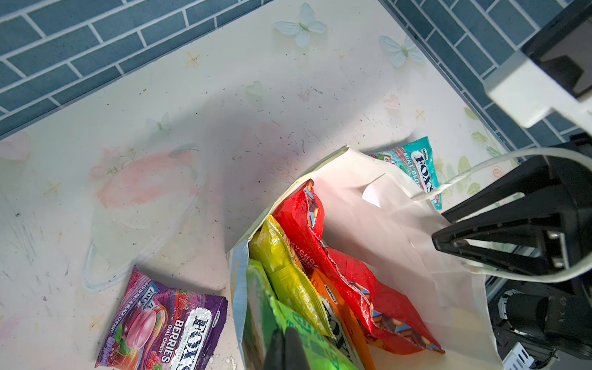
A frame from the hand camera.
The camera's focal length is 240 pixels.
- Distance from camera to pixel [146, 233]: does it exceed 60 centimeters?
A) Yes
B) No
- B
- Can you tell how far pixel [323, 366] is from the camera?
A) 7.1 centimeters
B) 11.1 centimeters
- B
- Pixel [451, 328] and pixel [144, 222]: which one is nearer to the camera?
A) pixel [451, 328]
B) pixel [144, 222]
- A
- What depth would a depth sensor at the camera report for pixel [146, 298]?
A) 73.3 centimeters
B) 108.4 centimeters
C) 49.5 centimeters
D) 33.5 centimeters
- D
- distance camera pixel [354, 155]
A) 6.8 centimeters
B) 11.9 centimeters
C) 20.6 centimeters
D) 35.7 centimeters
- C
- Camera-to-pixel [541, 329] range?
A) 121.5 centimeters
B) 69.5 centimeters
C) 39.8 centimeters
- C
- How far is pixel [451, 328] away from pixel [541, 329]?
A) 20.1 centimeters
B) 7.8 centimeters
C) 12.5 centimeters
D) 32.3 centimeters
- D
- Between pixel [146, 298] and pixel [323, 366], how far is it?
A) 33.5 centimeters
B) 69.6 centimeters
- A
